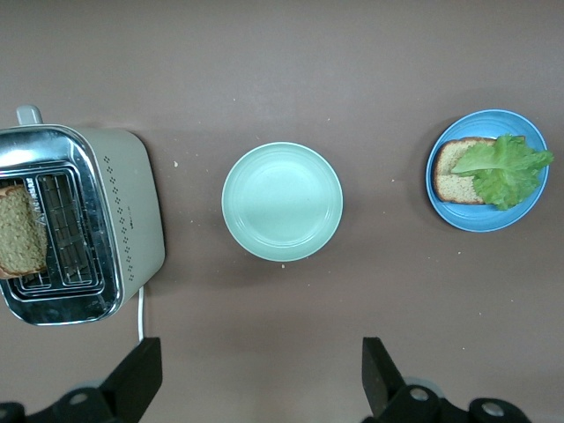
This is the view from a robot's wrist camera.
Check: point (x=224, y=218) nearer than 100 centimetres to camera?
yes
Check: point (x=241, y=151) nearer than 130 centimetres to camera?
yes
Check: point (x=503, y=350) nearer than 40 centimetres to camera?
no
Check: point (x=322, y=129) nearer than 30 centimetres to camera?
no
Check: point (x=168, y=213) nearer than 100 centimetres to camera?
yes
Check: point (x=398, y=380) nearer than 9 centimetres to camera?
no
